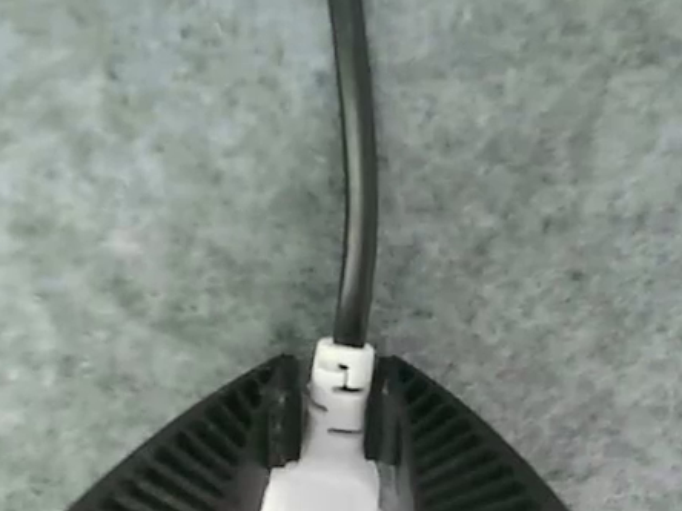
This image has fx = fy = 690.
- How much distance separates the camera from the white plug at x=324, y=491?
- Depth: 12.1 cm.
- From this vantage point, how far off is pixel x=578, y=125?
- The camera is 11.6 cm from pixel x=578, y=125.
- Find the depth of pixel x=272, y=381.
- 11.4 cm from the camera.
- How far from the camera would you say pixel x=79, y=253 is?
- It's about 11.7 cm away.
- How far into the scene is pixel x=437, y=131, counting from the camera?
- Pixel x=437, y=131 sits about 11.5 cm away.
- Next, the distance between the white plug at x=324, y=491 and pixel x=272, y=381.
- 2.3 cm or so.
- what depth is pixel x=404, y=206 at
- Maybe 11.8 cm.
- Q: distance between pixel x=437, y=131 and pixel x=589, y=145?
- Looks like 2.6 cm.
